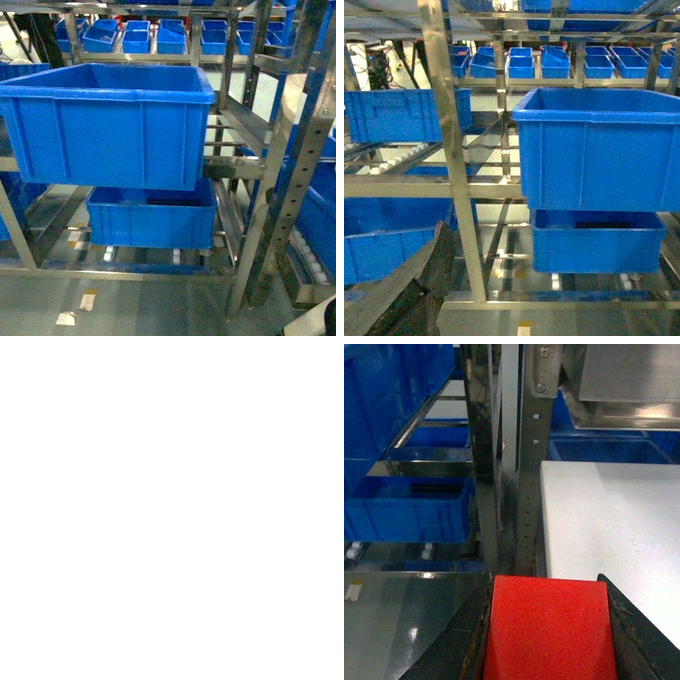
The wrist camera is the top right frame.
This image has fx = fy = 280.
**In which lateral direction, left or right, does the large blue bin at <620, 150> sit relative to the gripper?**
right

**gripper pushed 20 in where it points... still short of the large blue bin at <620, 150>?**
No.

